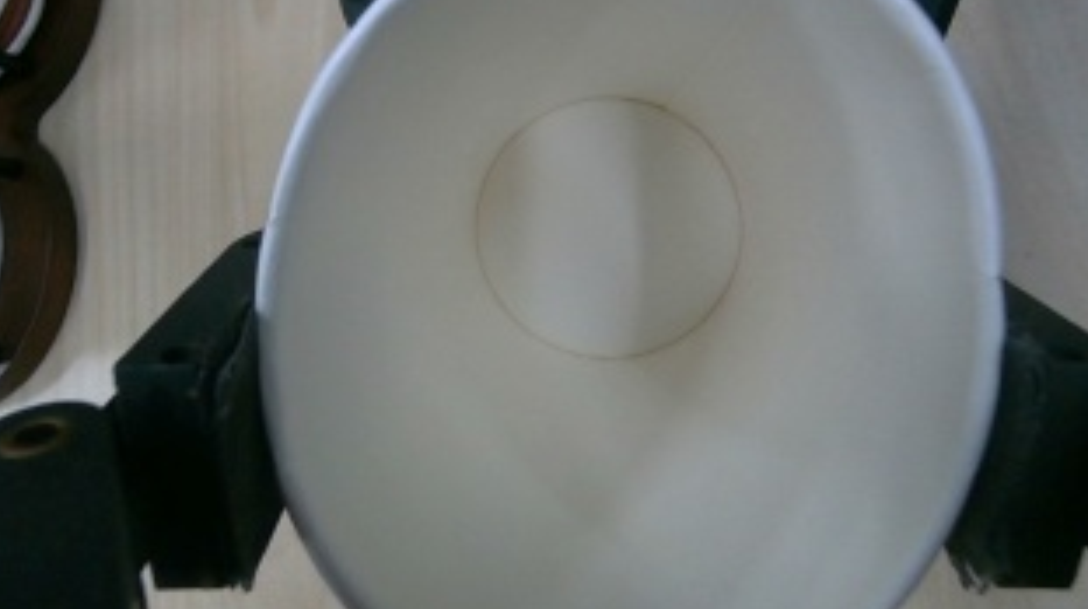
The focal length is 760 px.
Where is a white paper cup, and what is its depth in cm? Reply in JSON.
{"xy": [631, 264], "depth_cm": 13.5}
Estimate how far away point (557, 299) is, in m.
0.139
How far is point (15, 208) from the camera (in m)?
0.263
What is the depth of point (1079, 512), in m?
0.068
